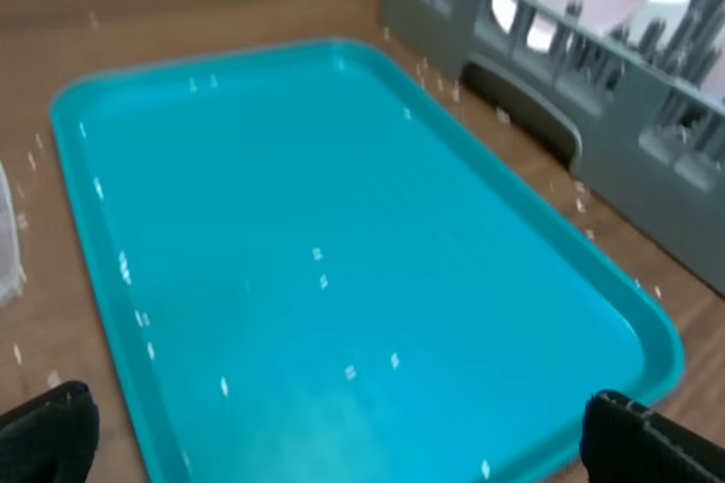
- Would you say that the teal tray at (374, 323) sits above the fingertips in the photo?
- Yes.
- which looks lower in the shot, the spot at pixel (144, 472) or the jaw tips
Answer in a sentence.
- In the shot, the spot at pixel (144, 472) appears lower than the jaw tips.
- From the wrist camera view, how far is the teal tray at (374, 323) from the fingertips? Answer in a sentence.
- The teal tray at (374, 323) lies roughly 8.2 in from the fingertips.
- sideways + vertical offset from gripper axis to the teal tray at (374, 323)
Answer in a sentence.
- The in-plane displacement from the gripper axis to the teal tray at (374, 323) amounts to 0.7 in to the right and 4.3 in down.
